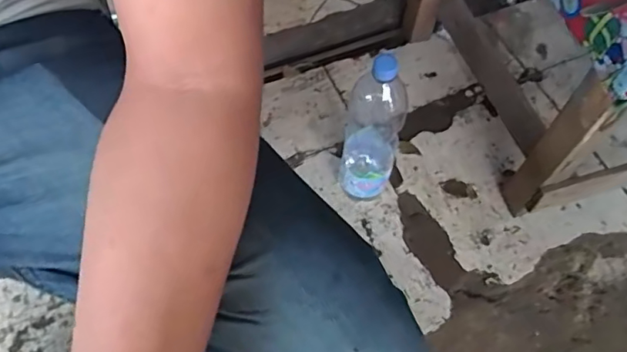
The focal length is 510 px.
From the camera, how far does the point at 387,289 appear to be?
0.316 metres

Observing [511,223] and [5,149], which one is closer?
[5,149]

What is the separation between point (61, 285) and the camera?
0.331 meters

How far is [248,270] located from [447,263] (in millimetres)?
652

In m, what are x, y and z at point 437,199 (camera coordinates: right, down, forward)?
(0.227, 0.043, 0.934)

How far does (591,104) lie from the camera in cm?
62.2

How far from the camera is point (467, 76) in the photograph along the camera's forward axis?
3.466 ft

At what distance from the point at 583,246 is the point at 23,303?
94.1 cm

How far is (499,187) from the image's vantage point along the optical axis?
943mm

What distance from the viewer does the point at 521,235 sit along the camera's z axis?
0.913 metres

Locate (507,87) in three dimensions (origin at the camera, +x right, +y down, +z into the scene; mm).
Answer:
(338, -155, 886)

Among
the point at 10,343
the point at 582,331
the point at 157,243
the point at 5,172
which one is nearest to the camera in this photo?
the point at 157,243

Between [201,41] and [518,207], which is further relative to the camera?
[518,207]

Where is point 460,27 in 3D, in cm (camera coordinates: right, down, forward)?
(27.7, -28.1, 95.7)

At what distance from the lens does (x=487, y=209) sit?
929 mm

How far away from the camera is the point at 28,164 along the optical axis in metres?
0.322

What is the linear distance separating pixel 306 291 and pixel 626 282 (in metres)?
0.857

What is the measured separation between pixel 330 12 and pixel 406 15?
0.157 metres

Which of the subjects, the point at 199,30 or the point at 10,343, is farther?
the point at 10,343

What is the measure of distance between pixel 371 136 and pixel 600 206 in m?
0.469

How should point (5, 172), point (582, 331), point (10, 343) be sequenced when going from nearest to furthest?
point (5, 172) < point (10, 343) < point (582, 331)

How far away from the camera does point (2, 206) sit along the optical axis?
0.318 m

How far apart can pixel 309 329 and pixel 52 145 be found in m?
0.196
